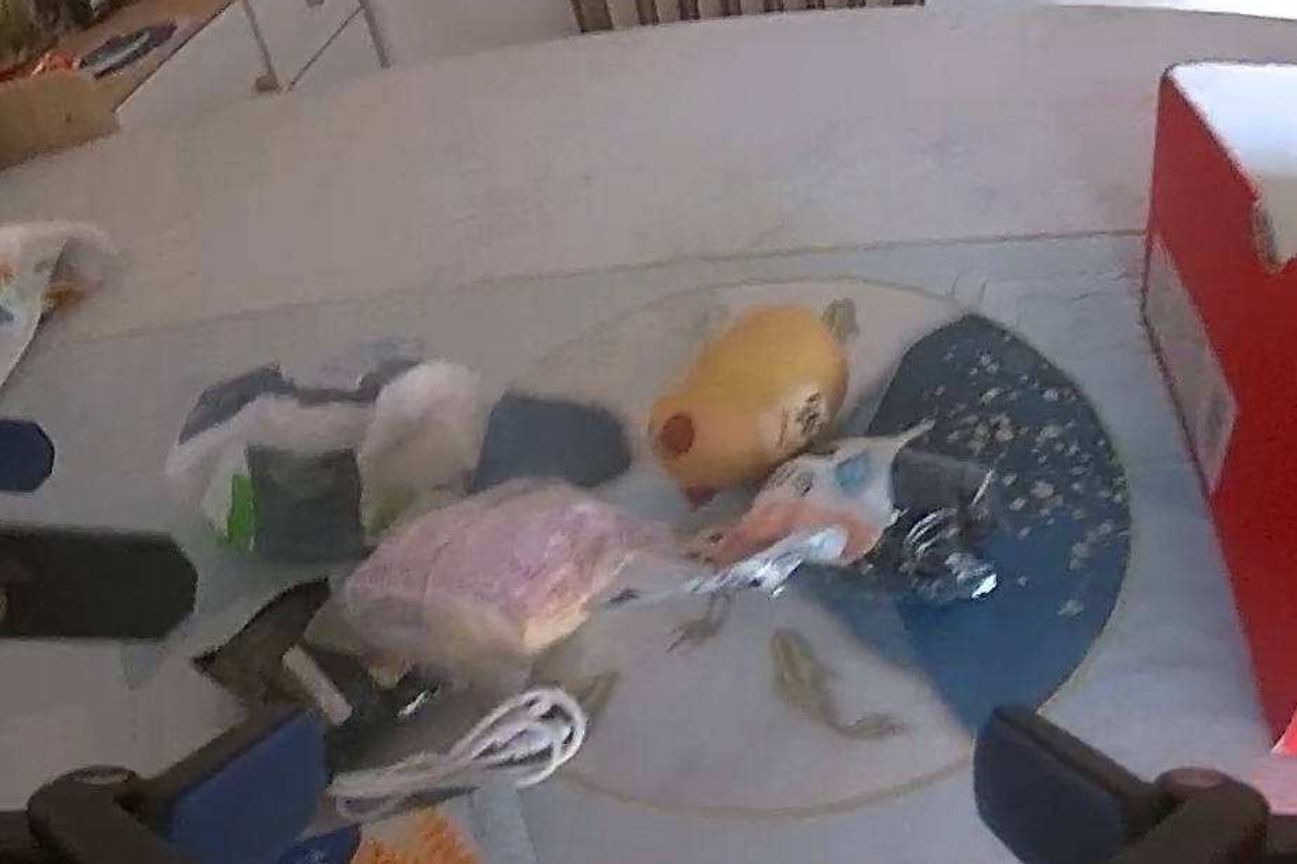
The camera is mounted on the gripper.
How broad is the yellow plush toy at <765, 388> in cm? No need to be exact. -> 5 cm.
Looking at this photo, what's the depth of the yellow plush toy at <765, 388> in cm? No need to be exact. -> 33 cm.
